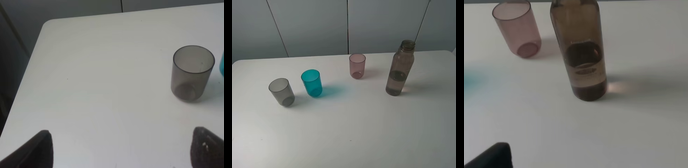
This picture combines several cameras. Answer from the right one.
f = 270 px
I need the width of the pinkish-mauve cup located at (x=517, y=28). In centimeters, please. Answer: Approximately 7.0 cm.
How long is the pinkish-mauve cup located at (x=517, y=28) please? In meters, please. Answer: 0.117 m.
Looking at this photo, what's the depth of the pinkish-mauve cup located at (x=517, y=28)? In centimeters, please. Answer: Estimated at 52.2 cm.
